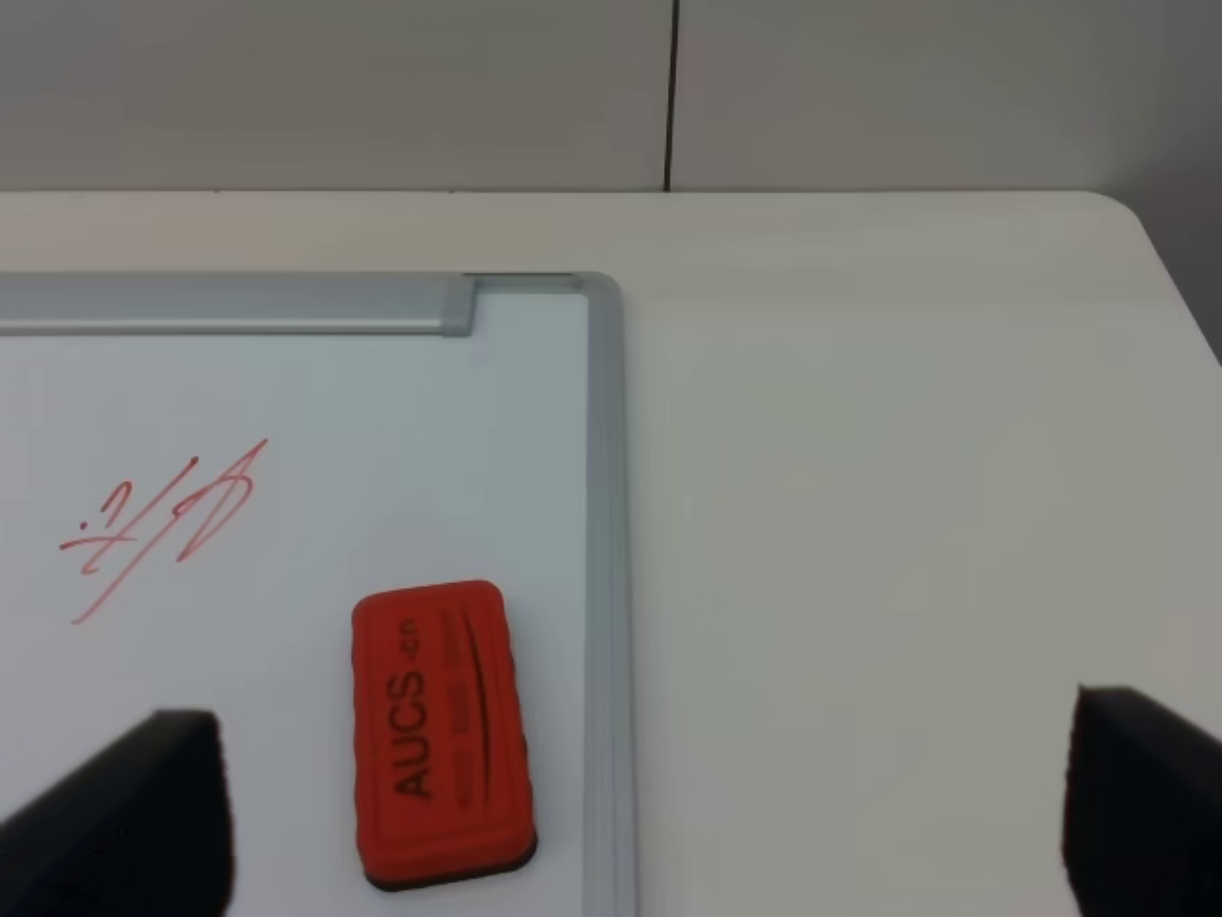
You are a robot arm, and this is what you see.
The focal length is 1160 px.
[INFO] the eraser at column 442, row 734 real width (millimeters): 54
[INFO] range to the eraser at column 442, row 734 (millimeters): 379
